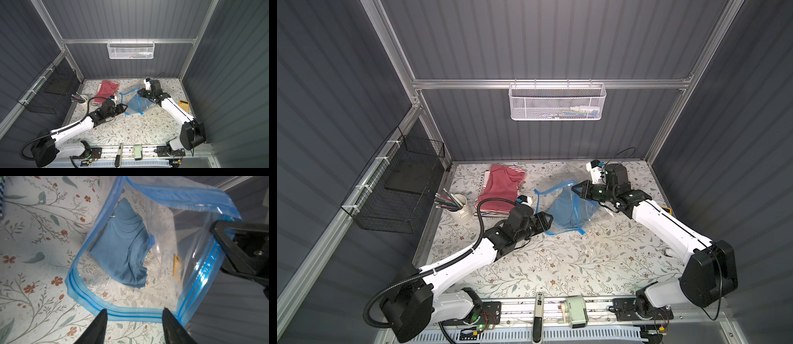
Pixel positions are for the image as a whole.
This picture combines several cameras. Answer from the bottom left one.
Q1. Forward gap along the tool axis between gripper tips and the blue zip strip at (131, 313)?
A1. 12.9 centimeters

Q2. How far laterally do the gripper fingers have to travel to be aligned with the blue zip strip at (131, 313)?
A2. left: 1.0 centimeters

